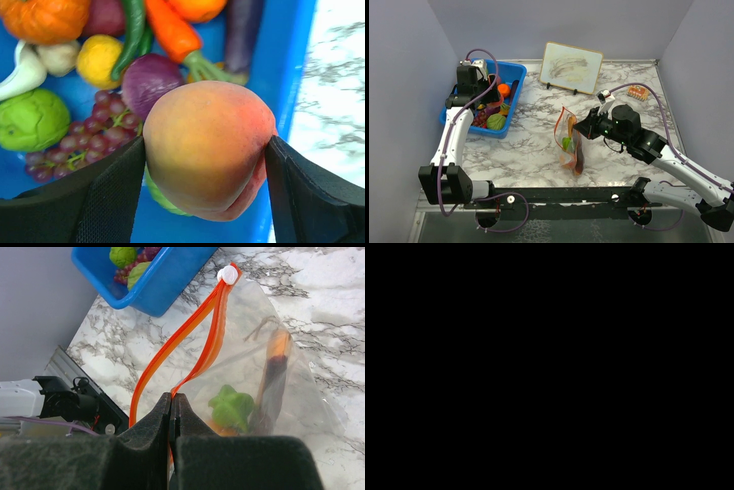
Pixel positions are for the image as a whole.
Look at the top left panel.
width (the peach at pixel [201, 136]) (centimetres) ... 6.2
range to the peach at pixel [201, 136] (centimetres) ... 12.0
